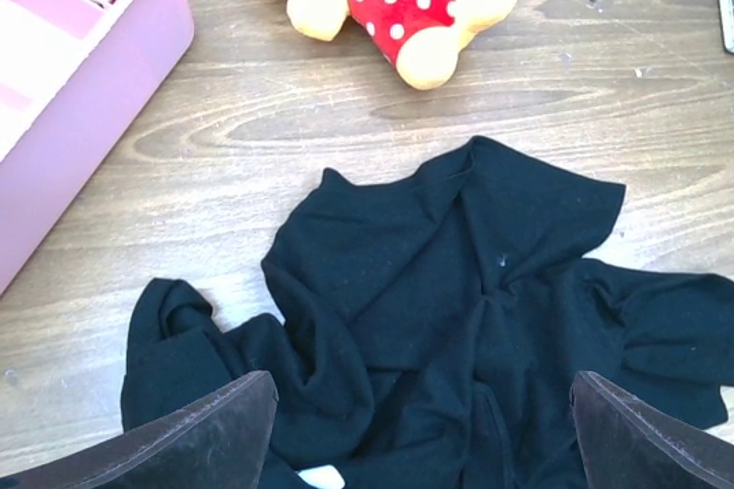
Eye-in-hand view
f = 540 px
Taken left-right from the claw, the yellow plush doll at (x=419, y=22) is located 0.008 m left.
The axial distance from the jaws to the yellow plush doll at (x=419, y=22) is 0.267 m.
The TCP must translate sideways to align with the black garment at (x=444, y=306), by 0.007 m right.
To be level with the black garment at (x=444, y=306), the gripper must still advance 0.147 m.
